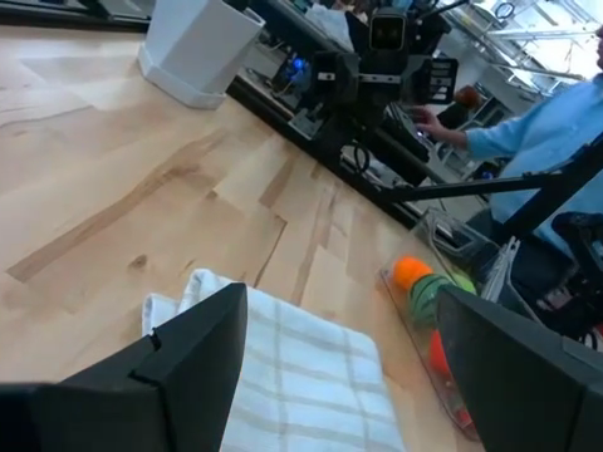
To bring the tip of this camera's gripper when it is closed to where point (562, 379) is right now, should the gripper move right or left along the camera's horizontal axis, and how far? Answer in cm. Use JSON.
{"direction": "right", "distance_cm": 2.8}

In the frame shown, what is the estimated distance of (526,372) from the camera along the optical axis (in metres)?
0.069

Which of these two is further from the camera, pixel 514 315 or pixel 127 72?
pixel 127 72

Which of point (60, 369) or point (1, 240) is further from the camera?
point (1, 240)

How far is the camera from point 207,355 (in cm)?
7.6

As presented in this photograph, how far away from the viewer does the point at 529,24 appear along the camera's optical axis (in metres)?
3.521

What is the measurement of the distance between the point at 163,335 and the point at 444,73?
0.556m

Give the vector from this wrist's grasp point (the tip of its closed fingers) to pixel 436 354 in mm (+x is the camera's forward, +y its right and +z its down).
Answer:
(242, 107, 92)

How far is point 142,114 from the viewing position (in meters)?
0.358

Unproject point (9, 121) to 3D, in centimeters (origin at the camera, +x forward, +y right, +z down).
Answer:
(26.0, -18.7, -6.7)

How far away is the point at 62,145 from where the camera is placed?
27.2 cm

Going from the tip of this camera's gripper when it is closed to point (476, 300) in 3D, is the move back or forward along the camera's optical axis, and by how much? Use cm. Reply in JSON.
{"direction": "back", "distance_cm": 1.8}

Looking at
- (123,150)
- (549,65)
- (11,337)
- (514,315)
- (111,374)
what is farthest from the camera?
(549,65)

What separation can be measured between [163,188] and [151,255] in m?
0.069

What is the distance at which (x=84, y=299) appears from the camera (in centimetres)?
20.7

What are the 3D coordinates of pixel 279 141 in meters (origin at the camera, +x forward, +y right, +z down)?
(0.511, -0.027, -0.106)

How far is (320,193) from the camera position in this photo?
0.465 meters

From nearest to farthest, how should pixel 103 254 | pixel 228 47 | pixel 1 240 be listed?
pixel 1 240, pixel 103 254, pixel 228 47

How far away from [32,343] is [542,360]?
196 millimetres

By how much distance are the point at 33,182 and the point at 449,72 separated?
0.495 metres

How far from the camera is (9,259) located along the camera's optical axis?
0.198 m

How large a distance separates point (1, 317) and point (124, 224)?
0.295 ft

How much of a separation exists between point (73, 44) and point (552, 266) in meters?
0.806

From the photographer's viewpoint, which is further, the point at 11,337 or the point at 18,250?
the point at 18,250

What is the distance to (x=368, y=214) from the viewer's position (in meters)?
0.505

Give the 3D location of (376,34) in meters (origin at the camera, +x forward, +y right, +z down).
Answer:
(0.500, 0.092, -0.236)

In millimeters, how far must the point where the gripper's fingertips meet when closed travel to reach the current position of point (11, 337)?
155
